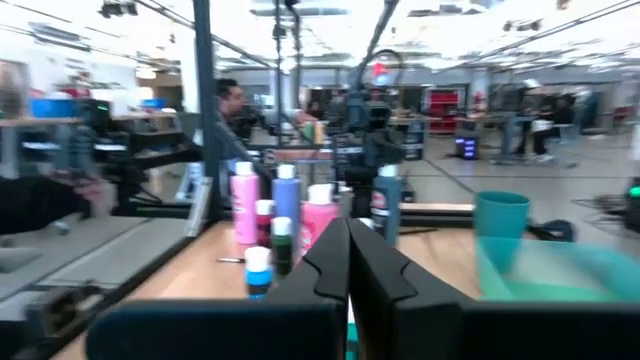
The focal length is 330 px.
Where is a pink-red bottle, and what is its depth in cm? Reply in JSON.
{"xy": [245, 181], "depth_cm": 62.9}
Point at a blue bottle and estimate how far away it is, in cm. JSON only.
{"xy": [387, 183], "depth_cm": 60.4}
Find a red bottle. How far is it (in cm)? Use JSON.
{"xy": [263, 204], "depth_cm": 59.6}
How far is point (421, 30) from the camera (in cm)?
515.3
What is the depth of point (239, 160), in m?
0.80
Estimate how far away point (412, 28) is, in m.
5.16
